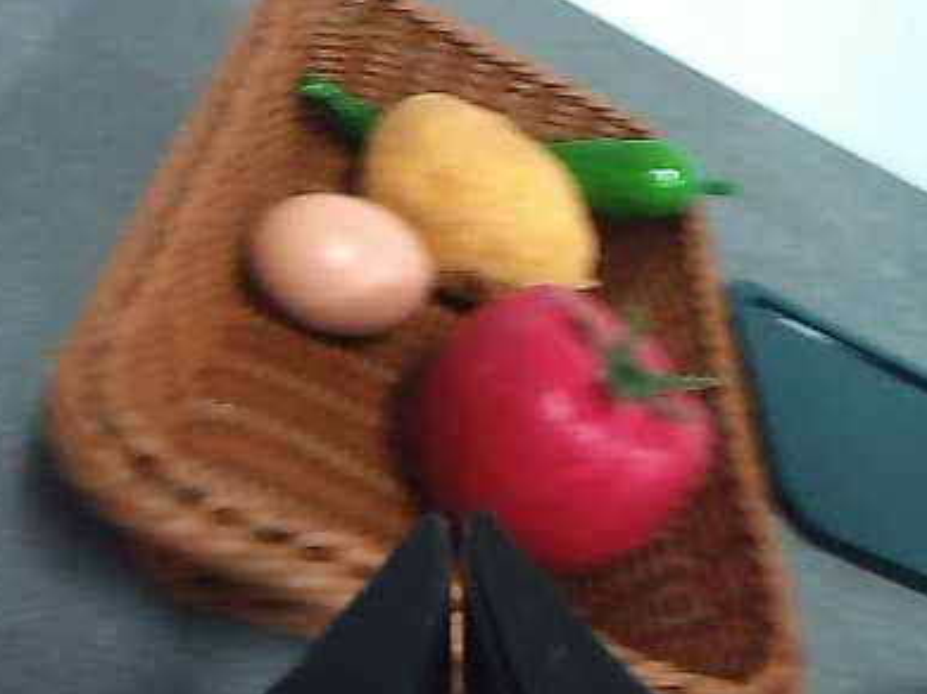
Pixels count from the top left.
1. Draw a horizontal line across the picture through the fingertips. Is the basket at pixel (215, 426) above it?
Yep.
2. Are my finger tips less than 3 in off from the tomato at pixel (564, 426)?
Nope.
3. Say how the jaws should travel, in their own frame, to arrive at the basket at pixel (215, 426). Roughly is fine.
Left by 3 in, down by 3 in, forward by 7 in.
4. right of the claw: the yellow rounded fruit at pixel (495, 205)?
Yep.
